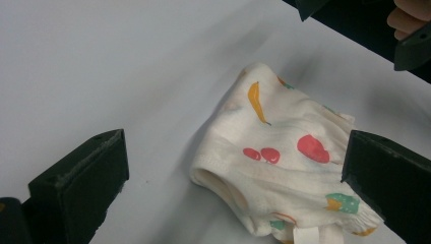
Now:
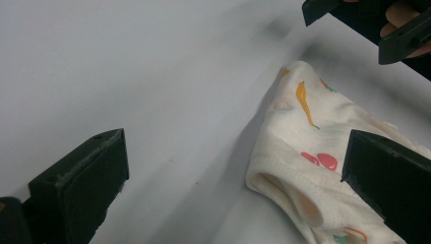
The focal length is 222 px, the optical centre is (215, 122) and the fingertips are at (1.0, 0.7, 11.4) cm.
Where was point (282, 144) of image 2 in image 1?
[222, 142]
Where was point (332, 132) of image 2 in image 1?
[283, 127]
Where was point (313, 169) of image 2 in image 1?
[248, 162]
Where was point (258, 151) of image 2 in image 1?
[200, 150]
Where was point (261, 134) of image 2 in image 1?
[206, 134]
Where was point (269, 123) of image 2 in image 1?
[214, 123]
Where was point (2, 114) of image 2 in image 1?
out of view
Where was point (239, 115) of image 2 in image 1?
[193, 118]
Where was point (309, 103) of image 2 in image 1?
[262, 101]
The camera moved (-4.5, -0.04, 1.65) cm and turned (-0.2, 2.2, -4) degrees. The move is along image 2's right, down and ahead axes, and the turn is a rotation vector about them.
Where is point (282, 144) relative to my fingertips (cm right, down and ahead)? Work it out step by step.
Same point in image 1: (222, 142)
Lens distortion: small
Without the rotation = (222, 142) rotated by (0.2, -2.2, 4) degrees = (212, 141)
Parallax in x = 212 - 282 = -70 px
Pixels from centre = 212 - 215 = -3 px
Depth = (focal length * move right - pixels from centre * move ahead) / parallax = (222 * (-4.5) - (-3) * 1.65) / (-70) = (-999 - (-4.95)) / (-70) = -994.05 / (-70) = 14.2 cm
Right of the camera = (x - centre x) * depth / focal length = (282 - 215) * 14.2 / 222 = 4.3 cm
Down from the camera = (y - centre y) * depth / focal length = (144 - 122) * 14.2 / 222 = 1.4 cm
From the fingertips = (right, down, depth) - fingertips = (4.3, 1.4, 14.2) - (1.0, 0.7, 11.4) = (3.3, 0.7, 2.8) cm
If I closed now, would that point be between the fingertips? no
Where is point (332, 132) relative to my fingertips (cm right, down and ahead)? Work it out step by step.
Same point in image 1: (283, 127)
Lens distortion: small
Without the rotation = (283, 127) rotated by (0.2, -2.2, 4) degrees = (273, 131)
Parallax in x = 273 - 332 = -59 px
Pixels from centre = 273 - 215 = 58 px
Depth = (focal length * move right - pixels from centre * move ahead) / parallax = (222 * (-4.5) - 58 * 1.65) / (-59) = (-999 - 95.7) / (-59) = -1094.7 / (-59) = 18.6 cm
Right of the camera ~ 10.0 cm
Down from the camera ~ 0.9 cm
From the fingertips = (right, down, depth) - fingertips = (10.0, 0.9, 18.6) - (1.0, 0.7, 11.4) = (9.0, 0.2, 7.2) cm
If I closed now, would that point be between the fingertips? no
